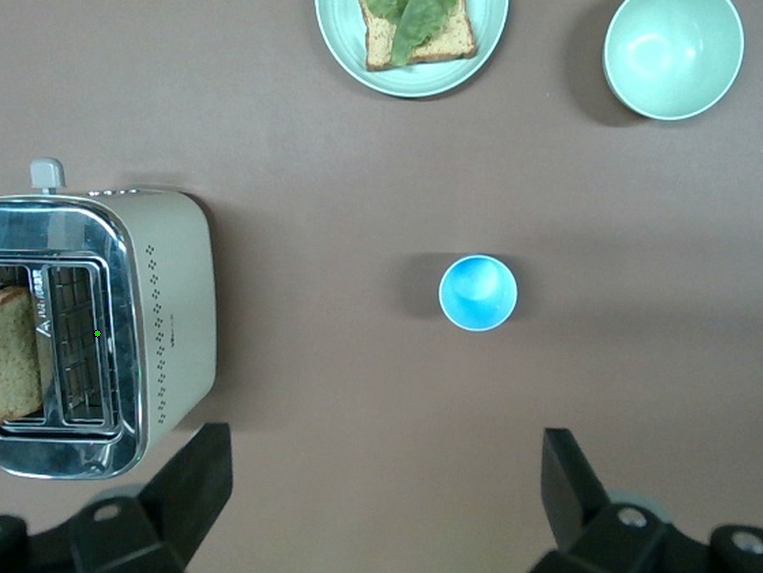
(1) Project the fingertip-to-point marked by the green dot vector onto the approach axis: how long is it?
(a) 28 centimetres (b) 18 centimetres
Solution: (a)
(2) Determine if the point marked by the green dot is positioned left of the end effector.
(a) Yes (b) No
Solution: (a)
